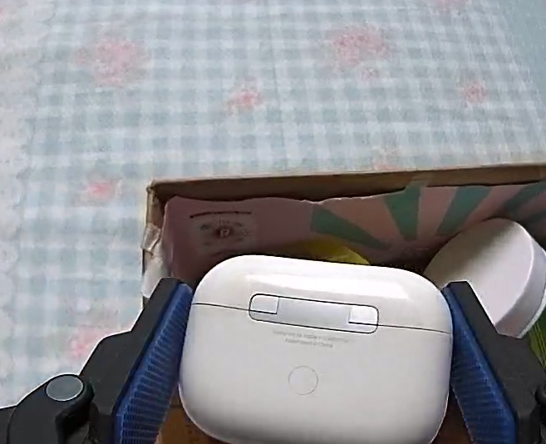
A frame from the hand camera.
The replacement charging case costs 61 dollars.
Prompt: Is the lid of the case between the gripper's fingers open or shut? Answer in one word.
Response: Shut

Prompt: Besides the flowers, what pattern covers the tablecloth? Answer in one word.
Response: Checked

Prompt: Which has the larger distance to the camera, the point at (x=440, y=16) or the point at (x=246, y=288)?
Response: The point at (x=440, y=16)

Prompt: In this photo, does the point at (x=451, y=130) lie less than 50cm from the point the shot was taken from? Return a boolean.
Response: True

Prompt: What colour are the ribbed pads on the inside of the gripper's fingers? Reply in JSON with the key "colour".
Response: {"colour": "blue"}

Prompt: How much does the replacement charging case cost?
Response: The replacement charging case costs 61 dollars.

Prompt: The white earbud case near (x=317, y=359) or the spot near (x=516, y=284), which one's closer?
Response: The white earbud case

